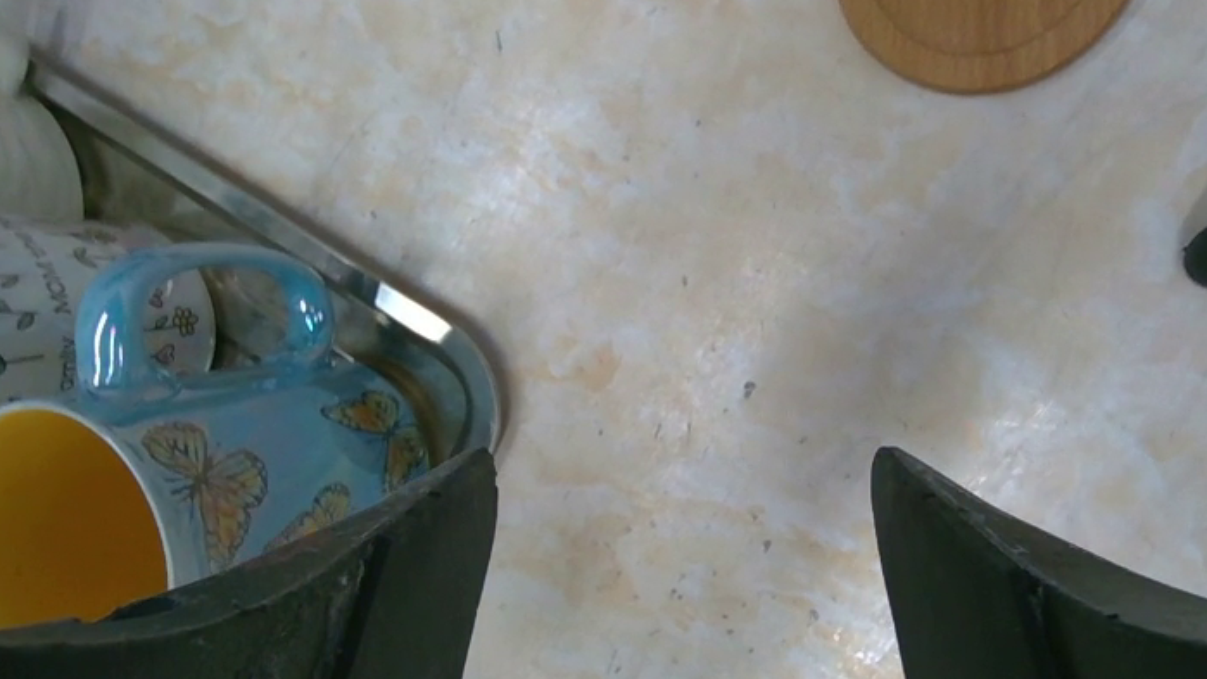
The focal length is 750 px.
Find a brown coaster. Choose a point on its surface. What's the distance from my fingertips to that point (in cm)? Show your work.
Where the fingertips would meet: at (683, 466), depth ≈ 14.9 cm
Brown coaster: at (974, 16), depth ≈ 22.5 cm
Forward = object depth − fingertip depth = 22.5 − 14.9 = 7.6 cm
Right of the fingertips ≈ 8.6 cm
Down from the fingertips ≈ -12.5 cm
Straight-line distance = √(forward² + right² + down²) = √(7.6² + 8.6² + (-12.5)²) = 17.0 cm
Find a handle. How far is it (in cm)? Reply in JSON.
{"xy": [114, 367], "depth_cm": 20.3}
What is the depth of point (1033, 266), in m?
0.233
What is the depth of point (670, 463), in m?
0.274
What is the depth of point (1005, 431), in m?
0.241
